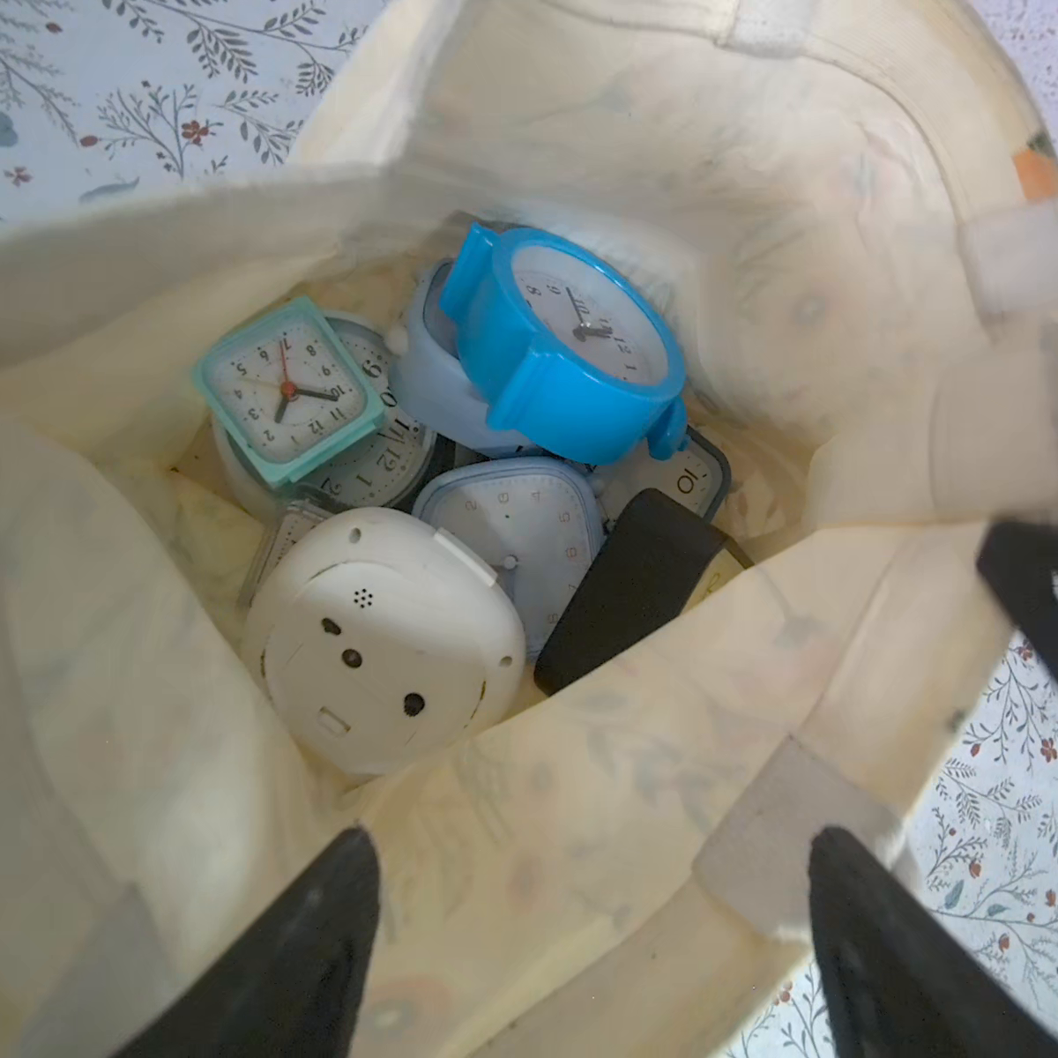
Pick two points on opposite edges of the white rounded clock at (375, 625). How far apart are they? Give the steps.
Actual span ~ 9.1 cm
Opposite edges: (313, 527), (449, 743)
Span in pixels = sqrt((449 - 313)**2 + (743 - 527)**2) = 255 px
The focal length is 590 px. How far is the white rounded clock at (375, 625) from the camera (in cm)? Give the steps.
Distance = focal length * actual span / span in pixels = 590 * 9.1 / 255 = 21.1 cm
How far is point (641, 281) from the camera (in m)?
0.279
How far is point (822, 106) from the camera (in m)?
0.193
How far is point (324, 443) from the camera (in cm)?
25.2
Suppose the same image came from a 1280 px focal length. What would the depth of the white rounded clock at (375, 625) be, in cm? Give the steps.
Distance = focal length * actual span / span in pixels = 1280 * 9.1 / 255 = 45.7 cm
